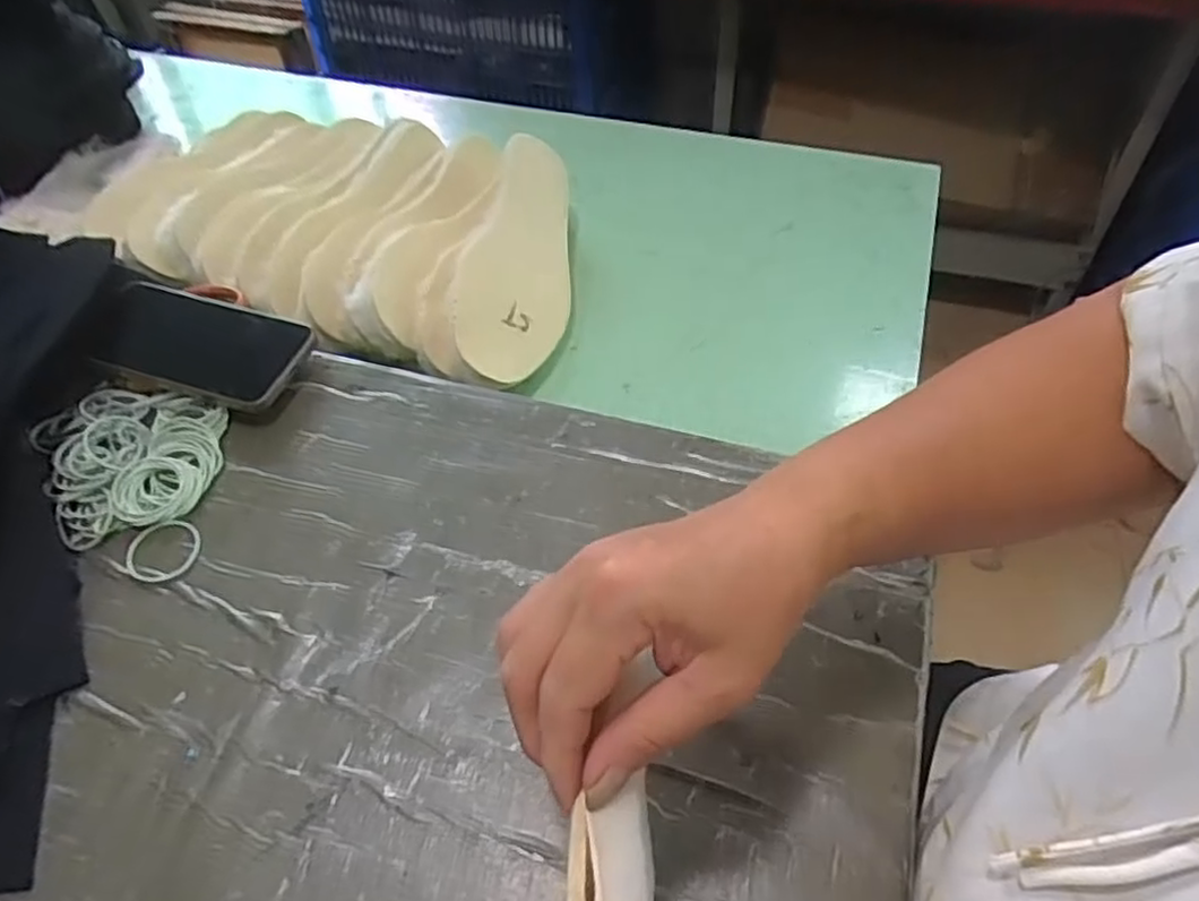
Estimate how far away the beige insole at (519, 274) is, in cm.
62.3
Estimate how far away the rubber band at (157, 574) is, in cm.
45.1
